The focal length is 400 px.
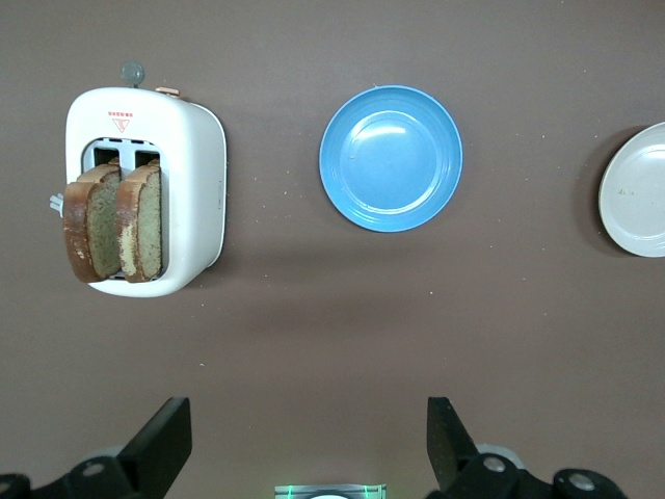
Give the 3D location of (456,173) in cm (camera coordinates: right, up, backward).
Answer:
(16.8, 11.3, -56.2)

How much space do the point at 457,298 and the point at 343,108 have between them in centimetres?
33.4

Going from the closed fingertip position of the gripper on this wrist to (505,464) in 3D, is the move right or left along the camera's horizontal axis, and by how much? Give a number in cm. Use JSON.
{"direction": "right", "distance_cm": 5.4}

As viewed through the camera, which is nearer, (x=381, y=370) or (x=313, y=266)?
(x=313, y=266)

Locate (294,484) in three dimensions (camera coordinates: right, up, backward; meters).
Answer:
(-0.073, -0.403, -0.698)

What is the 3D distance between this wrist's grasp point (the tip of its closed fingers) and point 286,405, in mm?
537

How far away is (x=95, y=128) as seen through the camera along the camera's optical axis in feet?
1.315

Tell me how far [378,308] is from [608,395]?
432 mm

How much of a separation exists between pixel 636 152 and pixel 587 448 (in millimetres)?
507

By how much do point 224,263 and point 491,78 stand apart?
46.6 centimetres

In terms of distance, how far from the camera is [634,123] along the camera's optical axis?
22.77 inches

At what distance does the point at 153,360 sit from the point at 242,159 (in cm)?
34.7

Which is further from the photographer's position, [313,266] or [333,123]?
[313,266]

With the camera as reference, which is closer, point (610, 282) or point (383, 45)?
point (383, 45)

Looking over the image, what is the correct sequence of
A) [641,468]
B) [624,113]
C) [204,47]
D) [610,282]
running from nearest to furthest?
[204,47], [624,113], [610,282], [641,468]

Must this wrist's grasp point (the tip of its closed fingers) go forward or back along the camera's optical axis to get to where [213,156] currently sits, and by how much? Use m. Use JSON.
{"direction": "forward", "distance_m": 0.333}

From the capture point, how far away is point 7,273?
23.39 inches

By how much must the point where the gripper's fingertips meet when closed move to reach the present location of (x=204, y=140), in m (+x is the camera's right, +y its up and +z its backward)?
(-0.142, 0.193, -0.298)

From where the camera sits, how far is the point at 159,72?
0.539m

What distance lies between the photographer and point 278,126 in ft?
1.843

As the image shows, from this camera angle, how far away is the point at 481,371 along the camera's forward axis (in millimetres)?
662

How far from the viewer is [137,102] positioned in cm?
40.0

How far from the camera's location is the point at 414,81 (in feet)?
1.821

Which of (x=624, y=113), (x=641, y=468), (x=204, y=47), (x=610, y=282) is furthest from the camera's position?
(x=641, y=468)

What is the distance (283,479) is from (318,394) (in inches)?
6.97

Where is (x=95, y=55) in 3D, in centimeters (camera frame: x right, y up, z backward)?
(-32.2, 26.5, -53.2)

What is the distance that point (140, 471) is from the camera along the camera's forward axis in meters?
0.114
